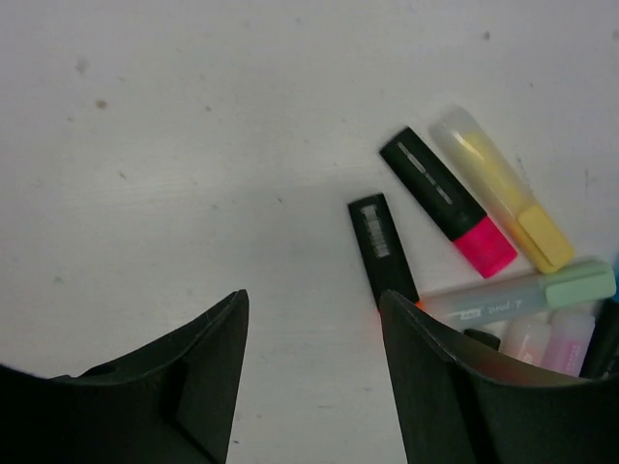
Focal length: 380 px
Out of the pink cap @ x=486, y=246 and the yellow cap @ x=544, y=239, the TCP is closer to the pink cap.
